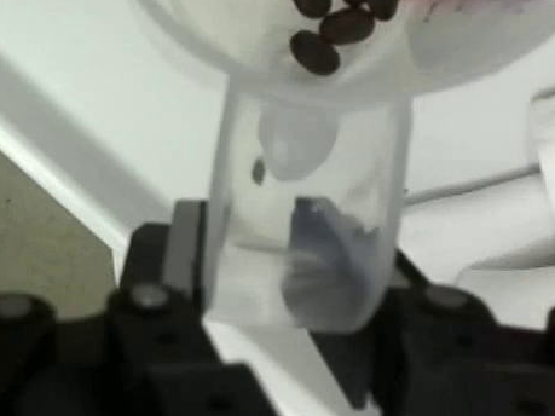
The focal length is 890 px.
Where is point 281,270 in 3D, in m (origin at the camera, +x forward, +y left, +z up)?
(0.144, 0.000, -0.010)

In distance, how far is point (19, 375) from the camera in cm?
10.7

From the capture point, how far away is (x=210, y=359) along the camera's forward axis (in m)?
0.117

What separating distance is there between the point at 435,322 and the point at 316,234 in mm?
22

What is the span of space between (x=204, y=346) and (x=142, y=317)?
0.011 meters

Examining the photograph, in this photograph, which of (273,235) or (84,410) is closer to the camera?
(84,410)

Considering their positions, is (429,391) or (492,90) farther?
(492,90)

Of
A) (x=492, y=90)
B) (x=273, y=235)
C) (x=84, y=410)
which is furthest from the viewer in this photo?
(x=492, y=90)

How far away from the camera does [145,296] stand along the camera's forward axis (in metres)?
0.126

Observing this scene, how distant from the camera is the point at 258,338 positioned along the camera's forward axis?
1.330 ft

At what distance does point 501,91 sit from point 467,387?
0.876 ft

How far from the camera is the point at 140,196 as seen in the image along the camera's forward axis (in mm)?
389

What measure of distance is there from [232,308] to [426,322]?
0.093 feet

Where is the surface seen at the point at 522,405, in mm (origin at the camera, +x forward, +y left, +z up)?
(110, -27, -22)

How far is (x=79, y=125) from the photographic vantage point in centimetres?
38.1

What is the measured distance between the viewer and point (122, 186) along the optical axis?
15.24 inches

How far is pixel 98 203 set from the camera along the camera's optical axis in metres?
0.375

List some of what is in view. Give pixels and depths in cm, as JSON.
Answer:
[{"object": "white tray", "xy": [25, 38], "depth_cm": 36.6}]
